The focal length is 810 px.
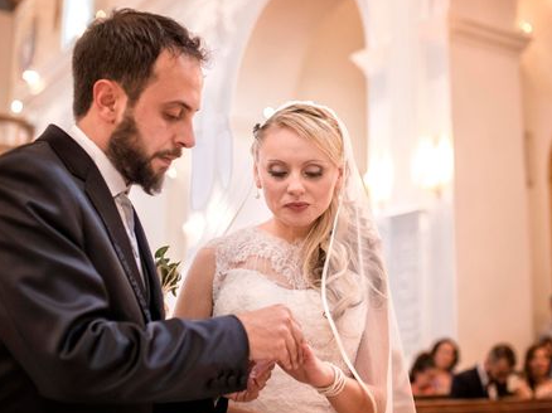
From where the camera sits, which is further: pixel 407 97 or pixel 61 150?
pixel 407 97

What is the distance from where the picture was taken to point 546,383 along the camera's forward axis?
6549mm

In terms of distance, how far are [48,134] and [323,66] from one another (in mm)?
9649

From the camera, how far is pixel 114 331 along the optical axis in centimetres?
164

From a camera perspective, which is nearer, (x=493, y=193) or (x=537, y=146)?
(x=493, y=193)

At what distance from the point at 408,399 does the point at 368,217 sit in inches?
22.7

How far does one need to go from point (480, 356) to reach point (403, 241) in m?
1.21

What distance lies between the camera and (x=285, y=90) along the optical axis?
10.2m

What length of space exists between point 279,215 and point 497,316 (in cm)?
508

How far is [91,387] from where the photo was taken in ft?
5.31

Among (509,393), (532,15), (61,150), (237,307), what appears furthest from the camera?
(532,15)

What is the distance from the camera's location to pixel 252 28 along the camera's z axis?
9717 millimetres

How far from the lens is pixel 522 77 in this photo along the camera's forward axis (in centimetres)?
1151

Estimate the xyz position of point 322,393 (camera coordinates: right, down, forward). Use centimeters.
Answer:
(12, 50, 219)

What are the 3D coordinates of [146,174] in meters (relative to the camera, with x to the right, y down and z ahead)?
(-0.32, -0.08, 2.03)

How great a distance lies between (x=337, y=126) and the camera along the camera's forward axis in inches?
99.1

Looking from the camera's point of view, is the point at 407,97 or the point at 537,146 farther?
the point at 537,146

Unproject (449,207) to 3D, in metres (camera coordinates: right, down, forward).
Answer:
(1.50, 0.01, 6.91)

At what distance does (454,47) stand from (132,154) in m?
5.66

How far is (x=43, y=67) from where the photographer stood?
640 inches

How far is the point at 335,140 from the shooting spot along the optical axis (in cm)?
247

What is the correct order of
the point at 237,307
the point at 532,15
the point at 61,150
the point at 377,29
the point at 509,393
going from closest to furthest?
1. the point at 61,150
2. the point at 237,307
3. the point at 509,393
4. the point at 377,29
5. the point at 532,15

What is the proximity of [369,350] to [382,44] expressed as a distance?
18.8 ft
